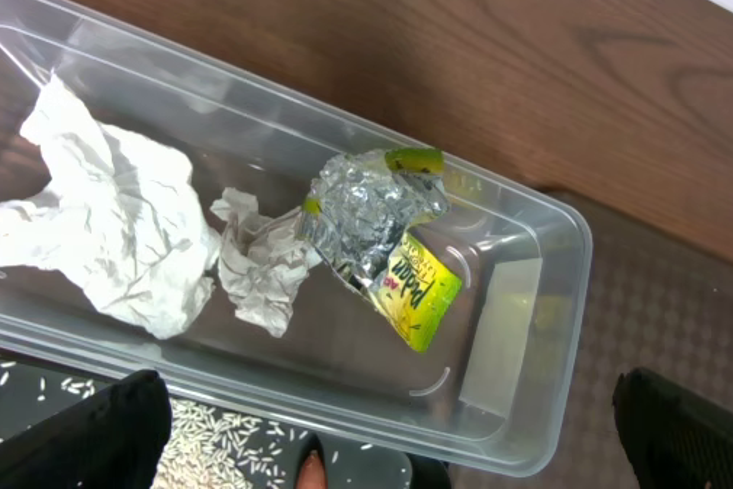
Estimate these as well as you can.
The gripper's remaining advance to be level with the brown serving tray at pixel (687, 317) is 23.2 cm.
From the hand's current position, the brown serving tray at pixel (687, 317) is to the right.
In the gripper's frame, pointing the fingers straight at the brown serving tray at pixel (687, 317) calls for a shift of 23.6 cm right and 15.4 cm down.
